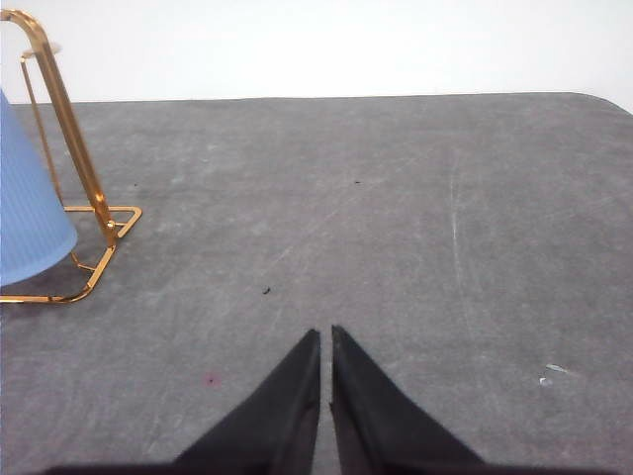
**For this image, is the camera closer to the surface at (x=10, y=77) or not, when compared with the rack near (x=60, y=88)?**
no

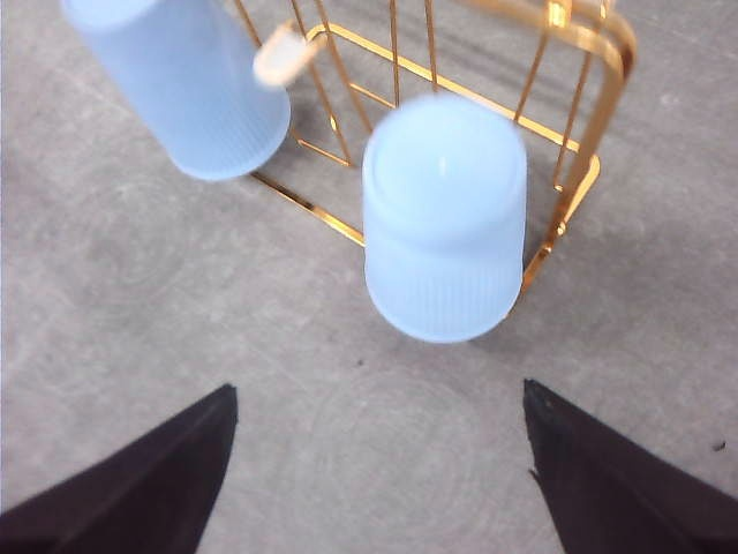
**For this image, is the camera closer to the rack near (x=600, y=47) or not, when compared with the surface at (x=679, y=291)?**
yes

